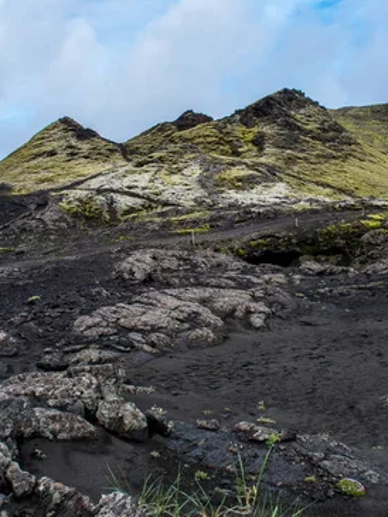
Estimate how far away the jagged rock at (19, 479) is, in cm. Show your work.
Opposite edges: (5, 469), (33, 491)
Actual span ≈ 33.6 cm
Span in the image = √((33 − 5)² + (491 − 469)²) = 36 px
Focal length ≈ 520 px
Depth = focal length × actual span / span in the image = 520 × 33.6 / 36 = 485.3 cm
